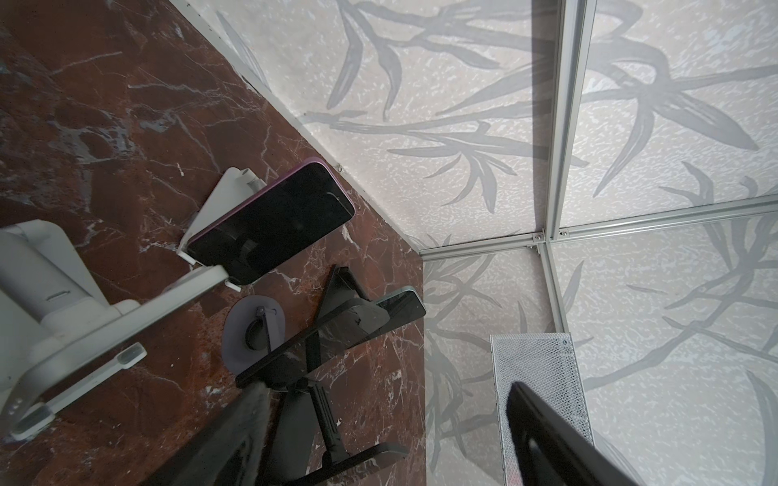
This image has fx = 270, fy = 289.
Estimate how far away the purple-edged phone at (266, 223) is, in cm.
26.6
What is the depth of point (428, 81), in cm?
40.6
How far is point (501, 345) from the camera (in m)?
0.672
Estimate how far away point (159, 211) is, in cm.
24.8
